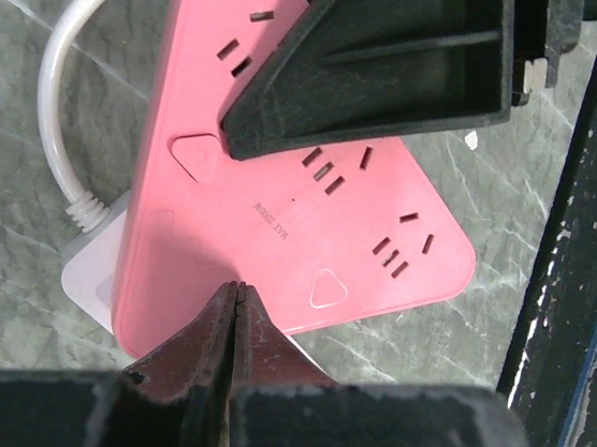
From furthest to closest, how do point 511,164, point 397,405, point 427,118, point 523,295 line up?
point 523,295 > point 511,164 > point 427,118 > point 397,405

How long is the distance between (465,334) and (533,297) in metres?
0.056

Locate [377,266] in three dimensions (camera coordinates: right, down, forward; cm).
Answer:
(2.8, 1.5, 16.8)

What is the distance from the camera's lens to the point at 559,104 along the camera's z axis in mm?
279

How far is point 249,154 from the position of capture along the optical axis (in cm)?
13.9

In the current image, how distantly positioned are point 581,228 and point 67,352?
12.05 inches

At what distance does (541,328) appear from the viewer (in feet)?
1.020

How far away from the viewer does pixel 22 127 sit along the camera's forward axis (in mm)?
170

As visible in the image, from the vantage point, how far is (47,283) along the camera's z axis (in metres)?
0.183

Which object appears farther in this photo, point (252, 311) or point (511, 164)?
point (511, 164)

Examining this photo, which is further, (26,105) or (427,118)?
(26,105)

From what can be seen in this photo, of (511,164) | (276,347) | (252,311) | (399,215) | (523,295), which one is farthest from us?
(523,295)

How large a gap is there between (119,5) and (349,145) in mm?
107

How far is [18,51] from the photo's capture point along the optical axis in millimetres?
165

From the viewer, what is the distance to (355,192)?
0.526 ft

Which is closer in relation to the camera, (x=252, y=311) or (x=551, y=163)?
(x=252, y=311)

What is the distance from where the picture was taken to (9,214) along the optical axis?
173 mm

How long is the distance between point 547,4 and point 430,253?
8.4cm

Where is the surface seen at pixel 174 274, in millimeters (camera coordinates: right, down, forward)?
(-39, 16, 143)

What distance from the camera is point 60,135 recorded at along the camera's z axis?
0.557 ft

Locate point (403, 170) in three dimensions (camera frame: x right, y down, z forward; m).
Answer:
(0.036, -0.018, 0.165)

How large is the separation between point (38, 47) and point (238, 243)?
0.109 m

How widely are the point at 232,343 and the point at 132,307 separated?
0.057 metres
